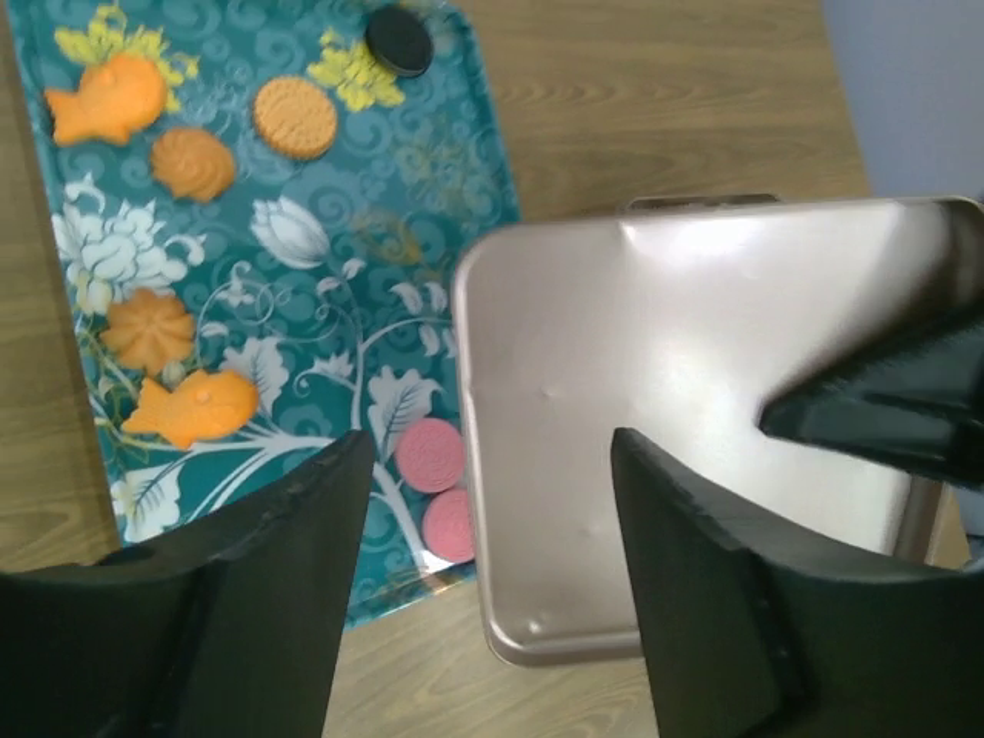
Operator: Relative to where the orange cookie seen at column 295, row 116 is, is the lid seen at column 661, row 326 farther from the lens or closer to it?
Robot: Closer.
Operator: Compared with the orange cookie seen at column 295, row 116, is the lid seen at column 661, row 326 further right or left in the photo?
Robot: Right.
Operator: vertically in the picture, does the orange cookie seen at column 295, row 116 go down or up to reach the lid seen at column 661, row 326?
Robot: Down.
